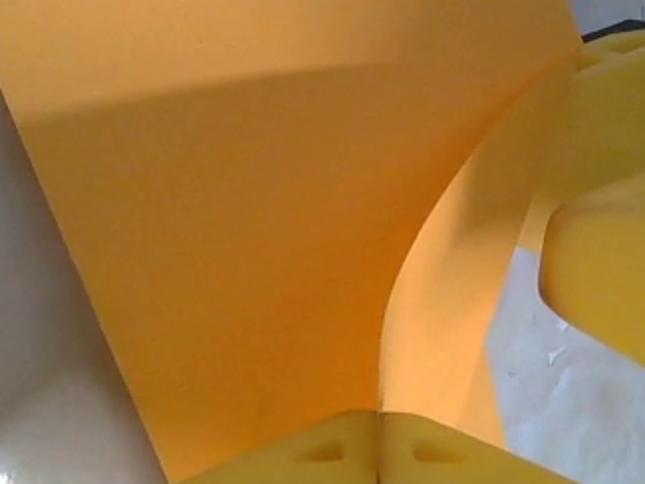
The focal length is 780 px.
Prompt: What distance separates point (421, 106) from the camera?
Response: 13.3 cm.

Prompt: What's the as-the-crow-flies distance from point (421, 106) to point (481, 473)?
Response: 7.2 cm.

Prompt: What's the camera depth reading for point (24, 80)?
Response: 10.2 cm.

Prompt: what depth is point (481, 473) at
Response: 7.7 cm.

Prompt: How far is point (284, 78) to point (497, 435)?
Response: 11.8 cm.

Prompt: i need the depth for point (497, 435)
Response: 19.9 cm.

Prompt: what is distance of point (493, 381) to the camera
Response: 19.7 cm.

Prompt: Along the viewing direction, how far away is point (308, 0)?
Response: 12.2 cm.

